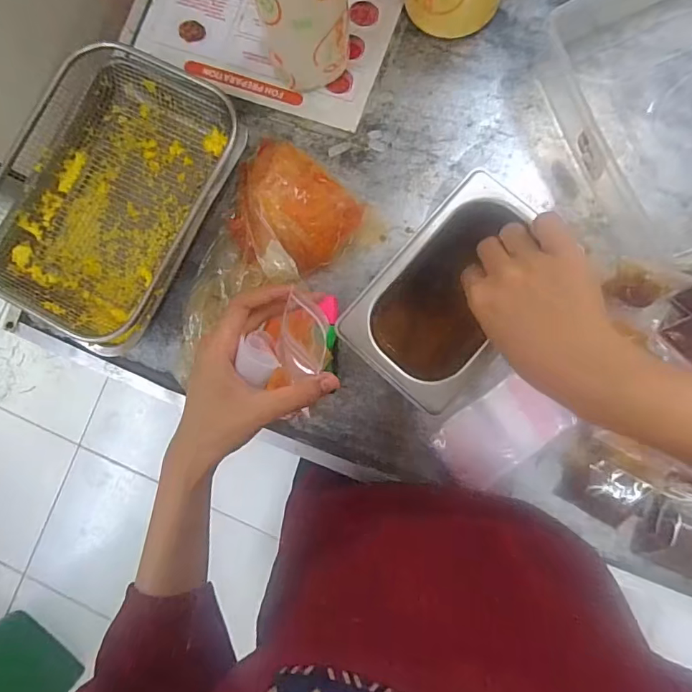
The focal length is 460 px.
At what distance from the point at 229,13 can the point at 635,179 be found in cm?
49.8

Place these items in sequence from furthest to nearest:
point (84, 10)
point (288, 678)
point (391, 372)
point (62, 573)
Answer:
point (62, 573) → point (84, 10) → point (391, 372) → point (288, 678)

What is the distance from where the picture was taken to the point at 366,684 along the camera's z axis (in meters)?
0.188

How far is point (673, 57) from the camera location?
1.644 feet

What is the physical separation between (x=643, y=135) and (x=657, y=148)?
21mm

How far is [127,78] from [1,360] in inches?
46.92

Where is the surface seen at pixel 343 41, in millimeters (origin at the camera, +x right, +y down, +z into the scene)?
(-3, -319, 463)

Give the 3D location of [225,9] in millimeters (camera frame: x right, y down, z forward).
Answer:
(-145, -404, 518)

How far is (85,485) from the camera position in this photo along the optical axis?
137.7 centimetres

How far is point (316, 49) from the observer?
0.441 m

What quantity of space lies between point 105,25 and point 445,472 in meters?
0.863

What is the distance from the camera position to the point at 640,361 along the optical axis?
26.9 cm

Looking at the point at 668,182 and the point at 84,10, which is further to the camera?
the point at 84,10

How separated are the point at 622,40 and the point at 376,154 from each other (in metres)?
0.290

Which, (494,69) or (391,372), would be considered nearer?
(391,372)

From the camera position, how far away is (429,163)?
0.508 m

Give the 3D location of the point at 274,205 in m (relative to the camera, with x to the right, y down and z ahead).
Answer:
(-0.073, -0.143, 0.453)

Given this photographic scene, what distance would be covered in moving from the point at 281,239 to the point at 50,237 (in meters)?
0.273

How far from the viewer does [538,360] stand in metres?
0.290

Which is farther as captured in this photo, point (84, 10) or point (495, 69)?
point (84, 10)

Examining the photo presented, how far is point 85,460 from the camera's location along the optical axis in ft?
4.457

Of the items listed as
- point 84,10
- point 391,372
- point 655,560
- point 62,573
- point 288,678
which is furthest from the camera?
point 62,573

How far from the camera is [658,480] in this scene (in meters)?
0.471
